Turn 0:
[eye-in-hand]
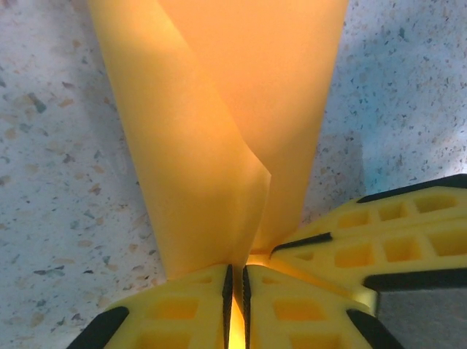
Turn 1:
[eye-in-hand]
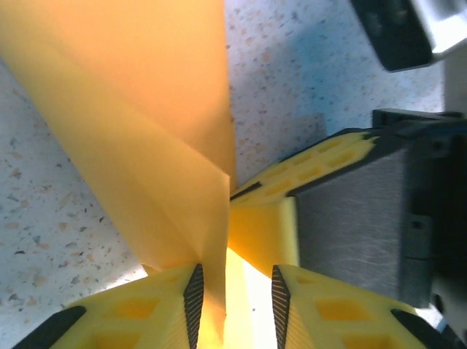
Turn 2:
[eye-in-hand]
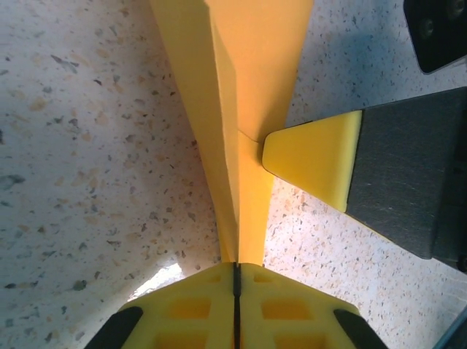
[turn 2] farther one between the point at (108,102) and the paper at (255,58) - the paper at (255,58)
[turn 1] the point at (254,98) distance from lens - 13 cm
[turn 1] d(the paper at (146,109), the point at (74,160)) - 3 cm
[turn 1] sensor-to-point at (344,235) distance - 9 cm
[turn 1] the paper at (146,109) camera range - 10 cm
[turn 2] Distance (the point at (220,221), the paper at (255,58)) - 7 cm
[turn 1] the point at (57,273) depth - 9 cm
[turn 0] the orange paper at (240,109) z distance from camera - 9 cm
